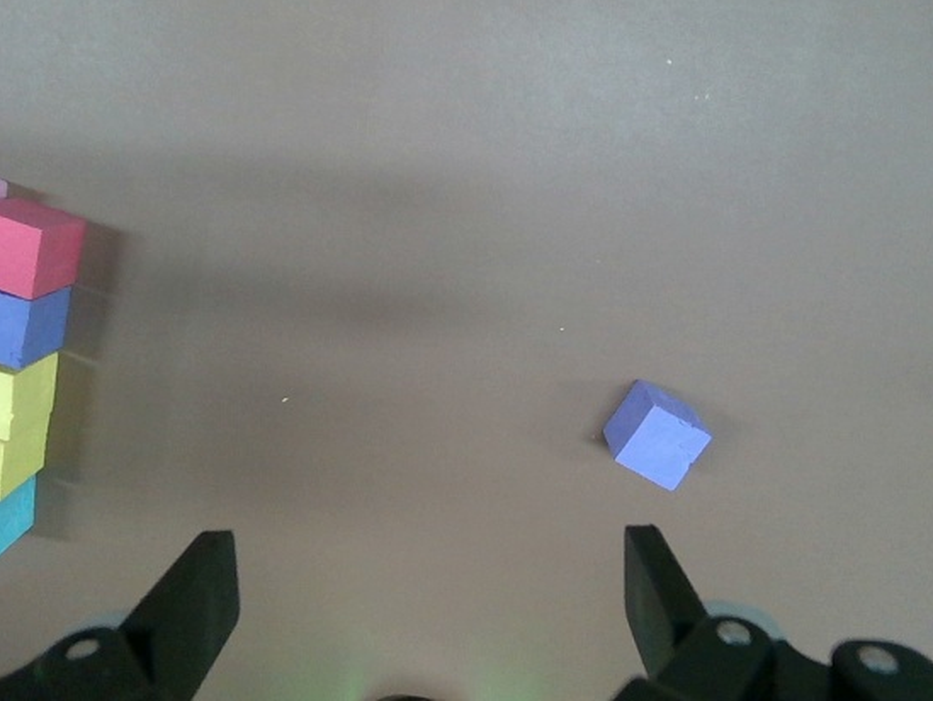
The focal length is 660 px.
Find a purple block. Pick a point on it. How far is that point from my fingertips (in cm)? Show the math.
Where the fingertips would meet: at (433, 535), depth: about 16.4 cm
Purple block: at (655, 436), depth: about 53.9 cm
Ahead = object depth - fingertip depth = 53.9 - 16.4 = 37.5 cm
Right of the fingertips: about 15.7 cm
Down from the fingertips: about 5.6 cm
Distance = sqrt(ahead^2 + right^2 + down^2) = sqrt(37.5^2 + 15.7^2 + 5.6^2) = 41.0 cm
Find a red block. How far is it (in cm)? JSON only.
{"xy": [21, 242], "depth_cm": 50.7}
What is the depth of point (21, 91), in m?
0.535
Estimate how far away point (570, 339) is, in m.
0.577
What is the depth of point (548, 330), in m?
0.576
